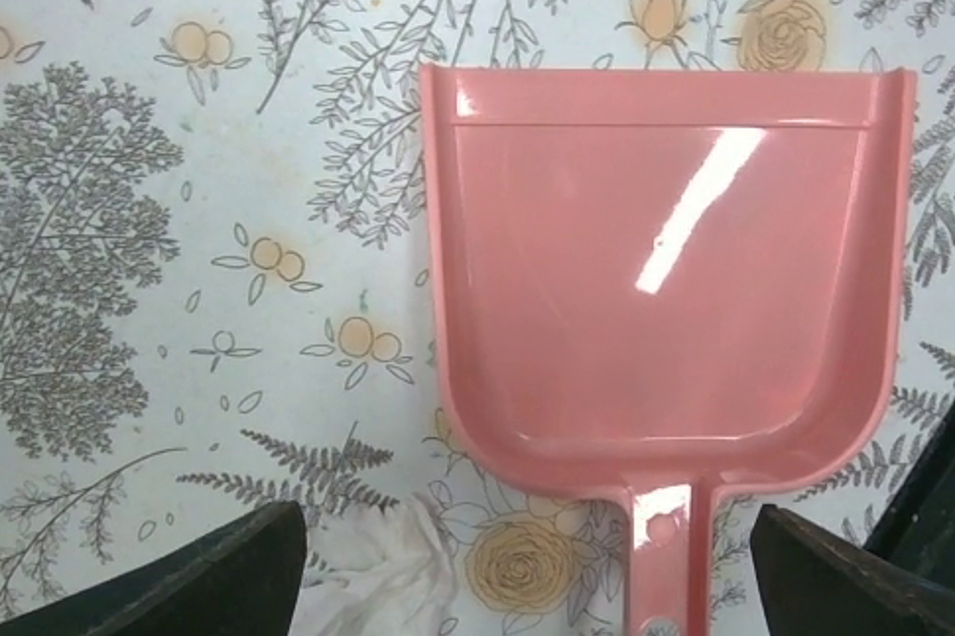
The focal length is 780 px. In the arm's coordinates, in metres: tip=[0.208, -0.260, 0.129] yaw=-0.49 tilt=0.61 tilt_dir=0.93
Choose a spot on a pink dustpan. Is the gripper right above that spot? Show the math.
Pink dustpan: pixel (666, 247)
Going straight down, the gripper lands at: (500, 394)
Error right in the picture ≈ 0.053 m
Error up in the picture ≈ 0.047 m
Picture right, in the arm's axes = (cos(yaw), sin(yaw)) = (cos(-0.49), sin(-0.49)) = (0.882, -0.471)
Picture up, in the arm's axes = (-sin(yaw), cos(yaw)) = (0.471, 0.882)
Move = error right × picture right + error up × picture up = 0.053 × (0.882, -0.471) + 0.047 × (0.471, 0.882) = (0.069, 0.016) m
Target = tip + move = (0.208, -0.260) + (0.069, 0.016) = (0.277, -0.244) m
Distance to move = √(0.069² + 0.016²) = 0.071 m
Lined up (within 0.02 m)? 0.071 ≥ 0.02, so no
